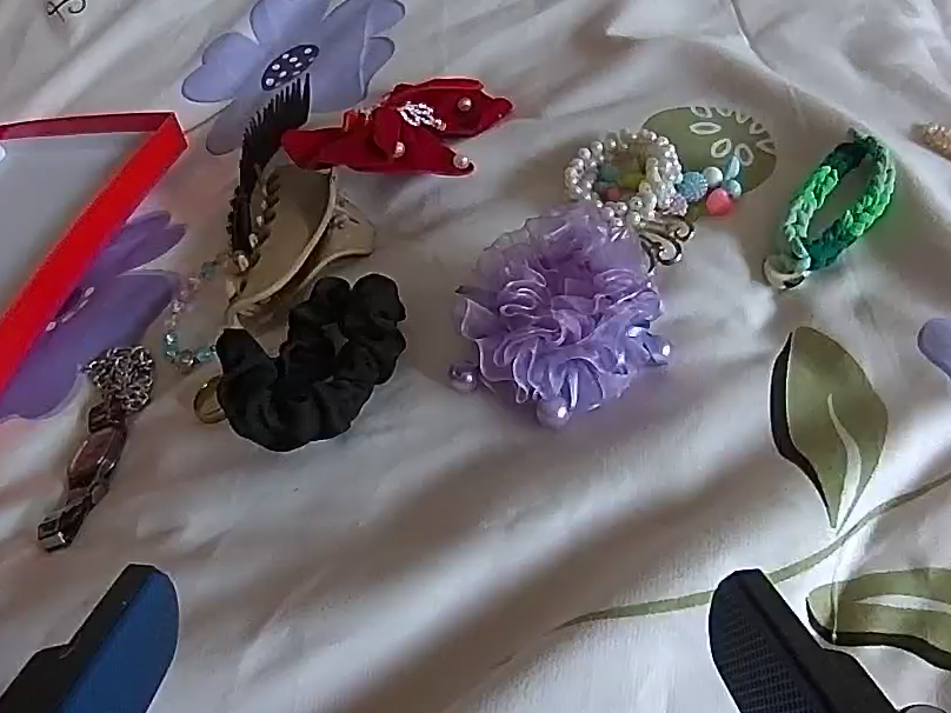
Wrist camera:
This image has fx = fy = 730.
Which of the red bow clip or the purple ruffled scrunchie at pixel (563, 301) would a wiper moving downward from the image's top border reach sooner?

The red bow clip.

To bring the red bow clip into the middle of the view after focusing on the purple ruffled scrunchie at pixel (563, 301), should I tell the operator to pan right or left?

Left.

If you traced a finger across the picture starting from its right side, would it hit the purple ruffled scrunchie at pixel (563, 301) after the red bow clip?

No.

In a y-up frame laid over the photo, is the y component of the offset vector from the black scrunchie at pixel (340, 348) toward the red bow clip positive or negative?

Positive.

